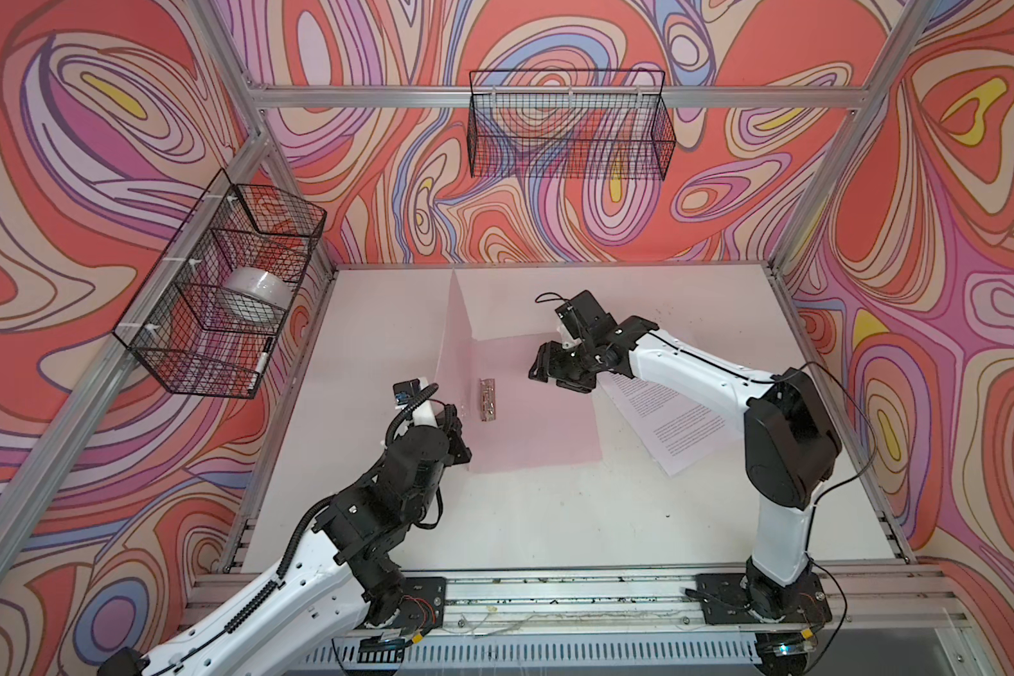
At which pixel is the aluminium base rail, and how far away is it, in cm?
(637, 617), 73.5 cm
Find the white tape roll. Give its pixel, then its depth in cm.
(250, 292), 72.1 cm
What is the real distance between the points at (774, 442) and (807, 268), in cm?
85.1
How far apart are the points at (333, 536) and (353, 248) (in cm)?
86.2
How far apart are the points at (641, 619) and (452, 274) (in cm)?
65.3
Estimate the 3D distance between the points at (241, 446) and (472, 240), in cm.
67.7
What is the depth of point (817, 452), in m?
0.513
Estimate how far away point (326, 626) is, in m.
0.583
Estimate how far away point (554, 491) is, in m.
0.862
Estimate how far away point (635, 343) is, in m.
0.638
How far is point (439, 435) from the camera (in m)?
0.587
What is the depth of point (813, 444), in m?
0.517
